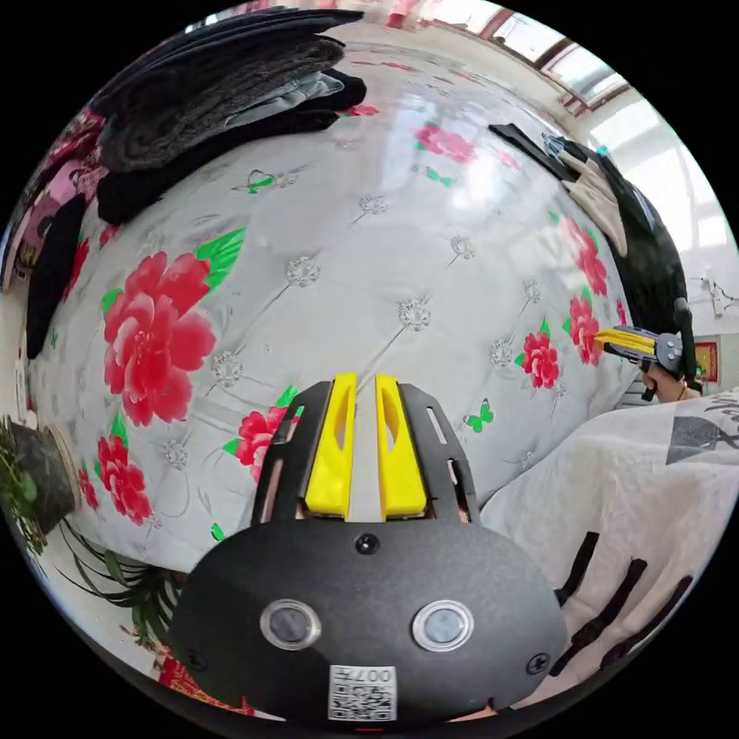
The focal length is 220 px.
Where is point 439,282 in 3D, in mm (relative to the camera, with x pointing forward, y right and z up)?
(242, 82, 112)

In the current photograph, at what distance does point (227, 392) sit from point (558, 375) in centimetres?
46.8

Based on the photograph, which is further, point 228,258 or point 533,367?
point 533,367

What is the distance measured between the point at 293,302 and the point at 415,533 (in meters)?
0.22

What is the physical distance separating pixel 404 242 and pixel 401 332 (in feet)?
0.38

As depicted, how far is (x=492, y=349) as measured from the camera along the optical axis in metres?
0.25

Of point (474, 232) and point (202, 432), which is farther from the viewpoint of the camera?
point (474, 232)

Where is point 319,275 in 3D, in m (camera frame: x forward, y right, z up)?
(0.216, -0.057, 0.108)

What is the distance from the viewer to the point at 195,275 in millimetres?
189

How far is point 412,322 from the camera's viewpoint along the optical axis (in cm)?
23.4

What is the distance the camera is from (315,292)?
0.706 ft

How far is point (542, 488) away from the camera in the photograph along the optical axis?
9.77 inches

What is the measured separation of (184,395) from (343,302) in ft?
0.69

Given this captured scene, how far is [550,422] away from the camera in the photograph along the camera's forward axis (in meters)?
0.27

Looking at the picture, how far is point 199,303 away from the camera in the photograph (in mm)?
191

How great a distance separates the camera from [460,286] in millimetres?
248

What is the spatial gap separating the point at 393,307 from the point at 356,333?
51 millimetres

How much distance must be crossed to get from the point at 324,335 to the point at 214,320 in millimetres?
127

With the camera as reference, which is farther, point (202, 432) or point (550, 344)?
point (550, 344)

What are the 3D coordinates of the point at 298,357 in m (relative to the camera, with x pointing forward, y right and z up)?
(0.211, -0.075, 0.018)

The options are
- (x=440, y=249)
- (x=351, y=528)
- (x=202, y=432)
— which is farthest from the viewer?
(x=440, y=249)

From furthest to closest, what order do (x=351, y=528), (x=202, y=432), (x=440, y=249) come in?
1. (x=440, y=249)
2. (x=202, y=432)
3. (x=351, y=528)

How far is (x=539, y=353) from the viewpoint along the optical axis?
27.2 cm
